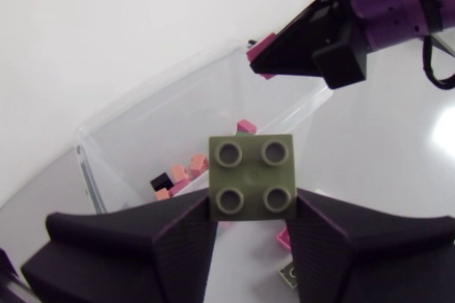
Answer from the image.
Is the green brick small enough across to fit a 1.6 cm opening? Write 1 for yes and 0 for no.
0
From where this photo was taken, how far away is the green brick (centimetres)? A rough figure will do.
8 cm
